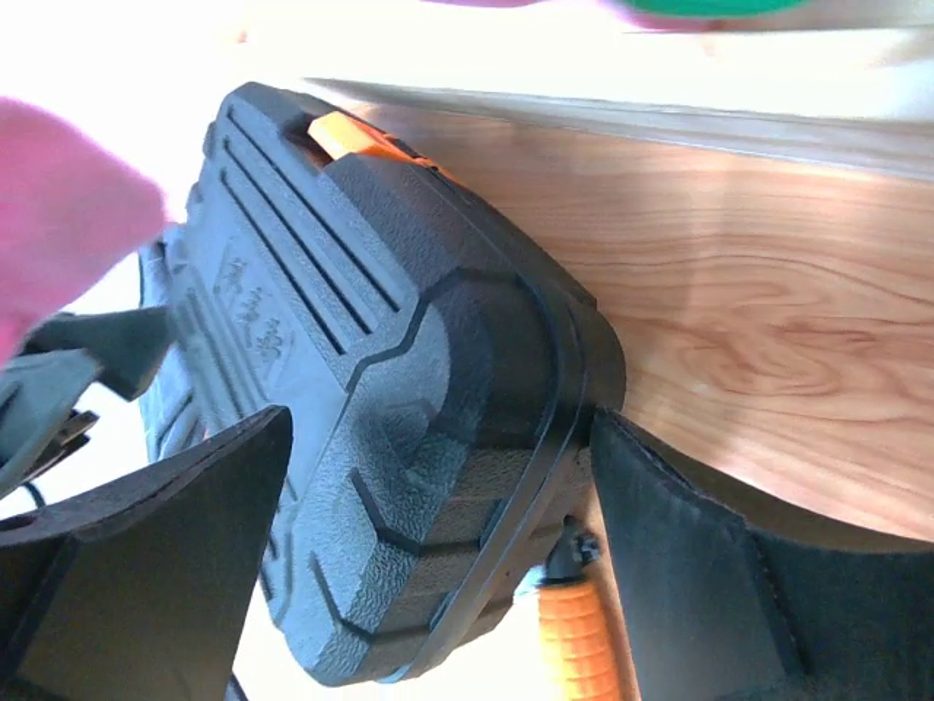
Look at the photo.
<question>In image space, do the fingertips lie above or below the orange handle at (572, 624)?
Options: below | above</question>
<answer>above</answer>
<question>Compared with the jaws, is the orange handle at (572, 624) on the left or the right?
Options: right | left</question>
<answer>right</answer>
